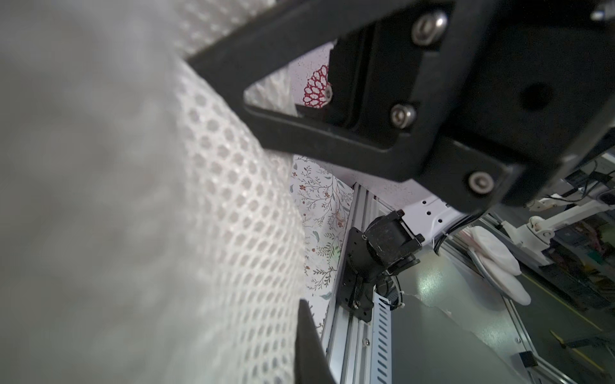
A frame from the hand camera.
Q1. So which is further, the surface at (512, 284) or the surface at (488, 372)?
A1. That would be the surface at (512, 284).

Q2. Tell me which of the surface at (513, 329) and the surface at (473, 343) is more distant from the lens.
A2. It would be the surface at (513, 329).

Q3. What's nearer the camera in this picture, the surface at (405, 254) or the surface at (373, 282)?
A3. the surface at (405, 254)

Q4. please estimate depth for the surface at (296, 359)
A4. The surface at (296, 359) sits about 0.06 m away.

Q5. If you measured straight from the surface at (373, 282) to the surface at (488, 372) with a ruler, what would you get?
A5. 0.32 m or so.

